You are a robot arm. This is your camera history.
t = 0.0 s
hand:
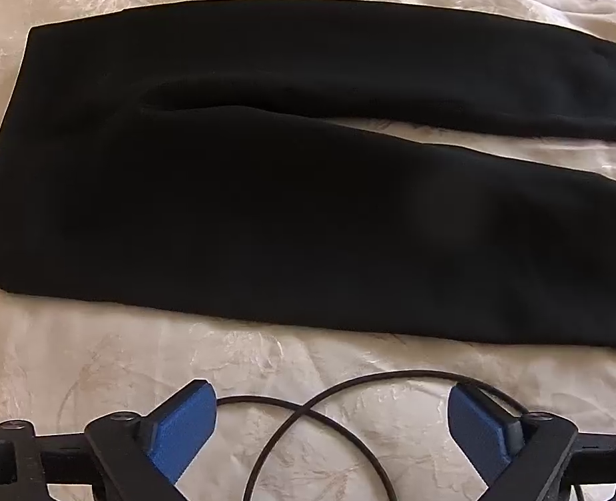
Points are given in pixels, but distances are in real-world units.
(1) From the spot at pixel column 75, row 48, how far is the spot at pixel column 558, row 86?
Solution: 43.5 cm.
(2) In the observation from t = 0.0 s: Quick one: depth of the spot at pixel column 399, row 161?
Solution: 32.1 cm.
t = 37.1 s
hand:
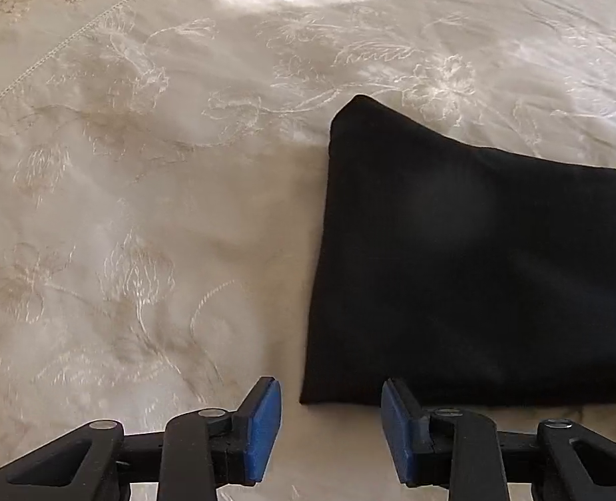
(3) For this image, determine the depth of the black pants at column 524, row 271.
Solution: 26.4 cm.
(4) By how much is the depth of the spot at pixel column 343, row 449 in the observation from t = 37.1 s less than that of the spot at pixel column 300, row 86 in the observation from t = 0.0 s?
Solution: 11.2 cm.
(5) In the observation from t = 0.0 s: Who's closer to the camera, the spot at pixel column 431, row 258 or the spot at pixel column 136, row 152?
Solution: The spot at pixel column 431, row 258.
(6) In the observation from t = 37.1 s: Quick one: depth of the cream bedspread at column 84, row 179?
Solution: 34.8 cm.
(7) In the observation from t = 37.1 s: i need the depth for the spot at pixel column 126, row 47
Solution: 41.5 cm.
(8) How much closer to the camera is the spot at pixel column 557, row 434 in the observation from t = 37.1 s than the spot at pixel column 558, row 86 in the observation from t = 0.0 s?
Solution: 26.0 cm.
